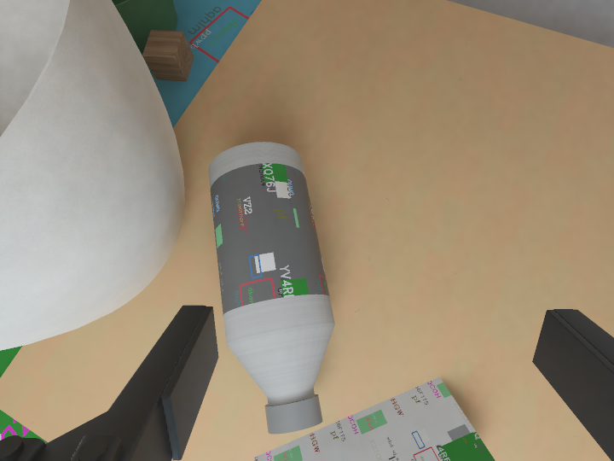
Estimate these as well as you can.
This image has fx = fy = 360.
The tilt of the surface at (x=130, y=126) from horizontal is 88 degrees.
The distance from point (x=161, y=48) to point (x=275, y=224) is 202 mm.
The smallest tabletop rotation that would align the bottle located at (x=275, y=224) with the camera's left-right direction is 80 degrees.
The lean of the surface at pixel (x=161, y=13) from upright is 6 degrees.
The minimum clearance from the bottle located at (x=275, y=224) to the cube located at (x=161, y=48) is 121 mm.
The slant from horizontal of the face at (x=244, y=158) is 4 degrees.
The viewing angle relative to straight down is 19 degrees.
